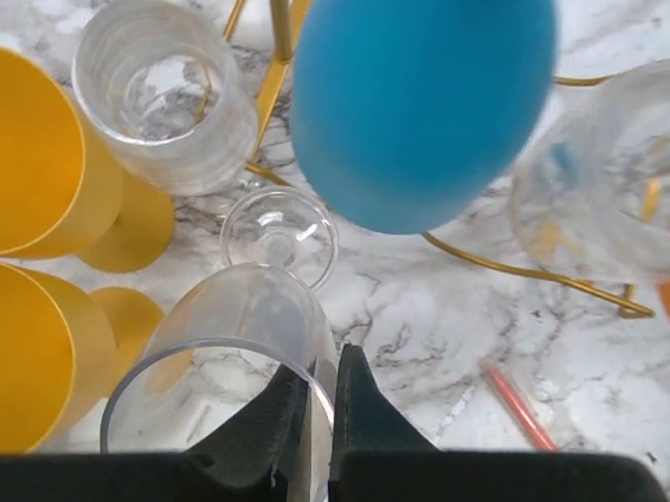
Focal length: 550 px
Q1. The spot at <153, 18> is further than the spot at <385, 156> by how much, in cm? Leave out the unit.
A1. 6.3

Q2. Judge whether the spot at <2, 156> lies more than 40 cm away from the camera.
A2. Nope

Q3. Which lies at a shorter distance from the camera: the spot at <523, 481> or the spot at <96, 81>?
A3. spot at <523, 481>

